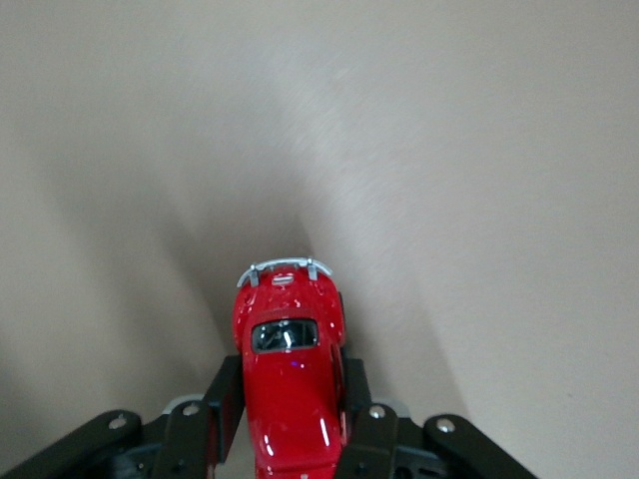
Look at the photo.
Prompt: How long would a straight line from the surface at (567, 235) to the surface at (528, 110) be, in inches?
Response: approx. 2.7 inches

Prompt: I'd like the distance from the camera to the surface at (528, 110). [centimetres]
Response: approx. 19.7 centimetres

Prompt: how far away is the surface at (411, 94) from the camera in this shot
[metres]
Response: approx. 0.191 metres

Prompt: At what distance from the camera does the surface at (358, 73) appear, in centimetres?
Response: approx. 18.8 centimetres

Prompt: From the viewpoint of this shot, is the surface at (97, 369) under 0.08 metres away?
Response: nope

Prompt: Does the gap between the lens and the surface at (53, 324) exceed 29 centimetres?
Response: nope

